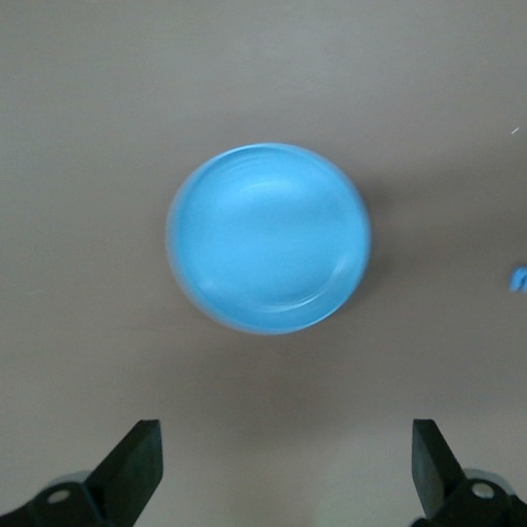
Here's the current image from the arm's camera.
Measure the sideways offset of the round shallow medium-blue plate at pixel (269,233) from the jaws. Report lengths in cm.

left 3.8 centimetres

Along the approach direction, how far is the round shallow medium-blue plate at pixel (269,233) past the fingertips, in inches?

about 11.3 inches

